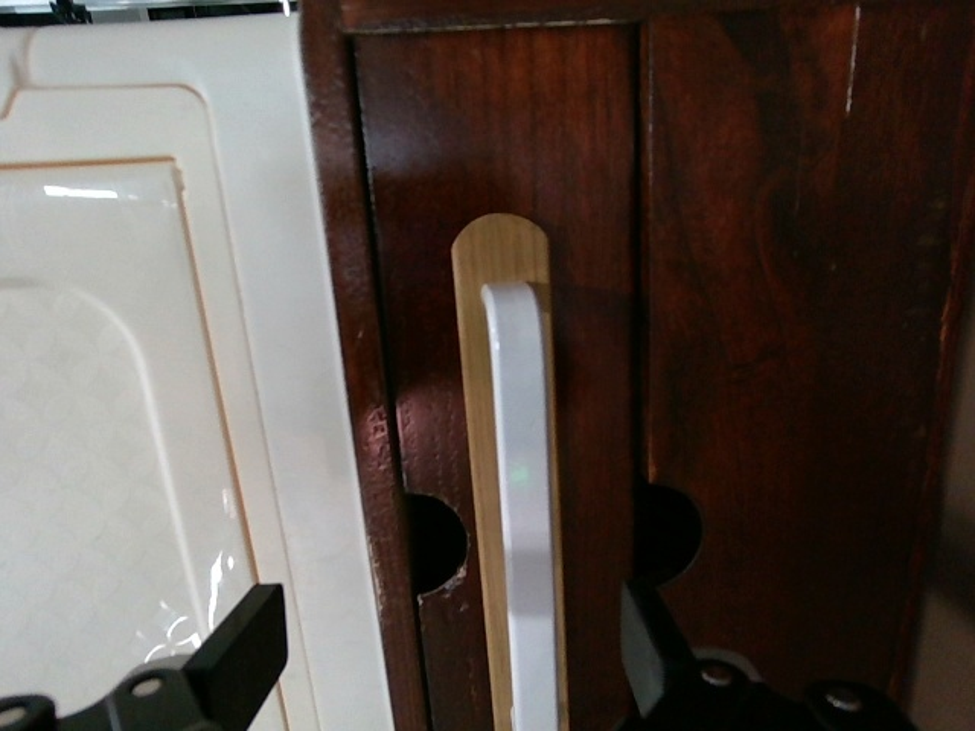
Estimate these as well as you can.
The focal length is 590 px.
Report fingertip-to-white handle @ (521, 504) range. In centimeters, please. -> It's 2.6cm.
